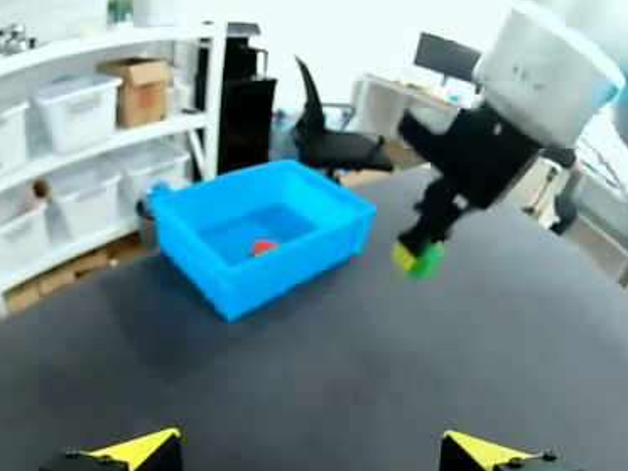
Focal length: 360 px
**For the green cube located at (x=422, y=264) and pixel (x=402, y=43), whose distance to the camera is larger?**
The farther one is pixel (x=402, y=43).

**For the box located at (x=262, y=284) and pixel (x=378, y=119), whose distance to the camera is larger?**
The farther one is pixel (x=378, y=119).

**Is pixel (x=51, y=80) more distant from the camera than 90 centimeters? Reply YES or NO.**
YES

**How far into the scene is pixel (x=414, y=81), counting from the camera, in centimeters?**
It's roughly 263.2 centimeters from the lens.

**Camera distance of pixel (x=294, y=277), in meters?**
Around 0.402 meters.

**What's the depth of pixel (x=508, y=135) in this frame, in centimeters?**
That's 22.4 centimeters.

